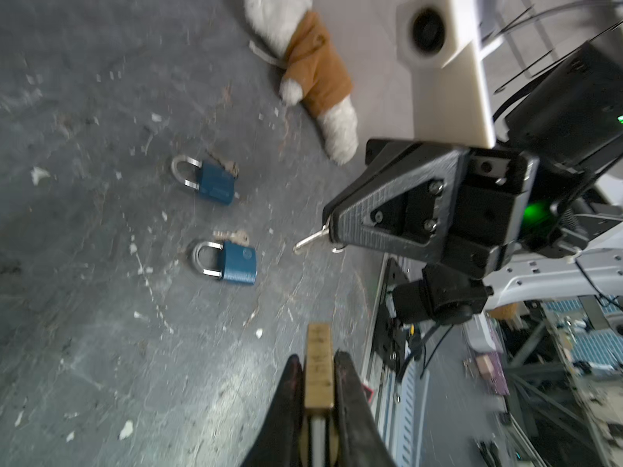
I'd like the distance from the camera to point (155,106). [cm]
Answer: 26.9
From the camera's point of view, which is nearer: point (312,95) or the lock at pixel (317,364)?
Answer: lock at pixel (317,364)
Check the photo: how much farther is point (147,162) than point (67,287)? [cm]
Answer: 6.7
How far is it from the lock at pixel (317,364) over to point (312,95)? [cm]
Answer: 48.2
How far apart are point (368,388) and point (67,287) in real space, point to point? [cm]
Answer: 32.0
Which has the lower depth value, point (340,341) or point (159,267)?
Answer: point (159,267)
Report the point-to-point distance between point (147,162) and point (340,341). [cm]
Answer: 28.6
Distance of point (368,388) from the lens? [cm]
Answer: 33.8
